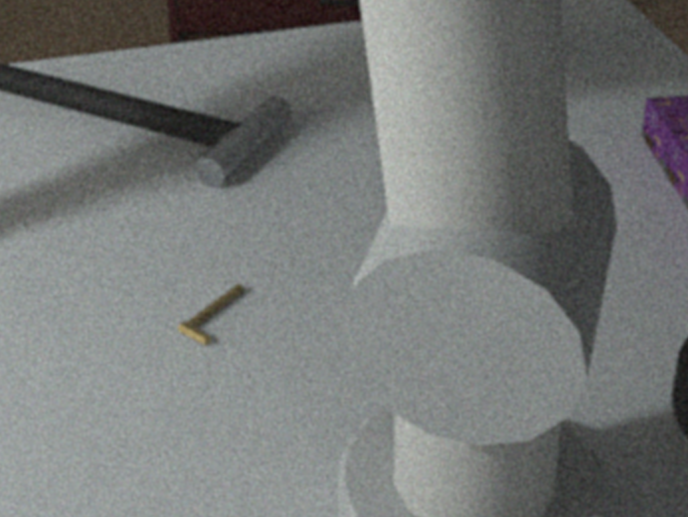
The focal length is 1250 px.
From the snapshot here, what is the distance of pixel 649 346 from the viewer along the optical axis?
2.706ft

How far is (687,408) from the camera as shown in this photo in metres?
0.75

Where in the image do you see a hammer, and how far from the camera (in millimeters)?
(156,118), 1021 millimeters

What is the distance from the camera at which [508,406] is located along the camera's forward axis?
57.2cm

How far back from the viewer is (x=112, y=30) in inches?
112.15

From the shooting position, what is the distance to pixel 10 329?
832 mm

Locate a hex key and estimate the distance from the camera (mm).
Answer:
(207, 315), 838 mm

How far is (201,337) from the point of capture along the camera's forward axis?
81.7 cm

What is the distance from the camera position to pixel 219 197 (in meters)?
0.96

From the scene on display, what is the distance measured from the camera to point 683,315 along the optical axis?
85.0 cm

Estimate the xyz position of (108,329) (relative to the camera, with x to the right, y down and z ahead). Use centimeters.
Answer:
(-15.8, 4.8, 83.3)
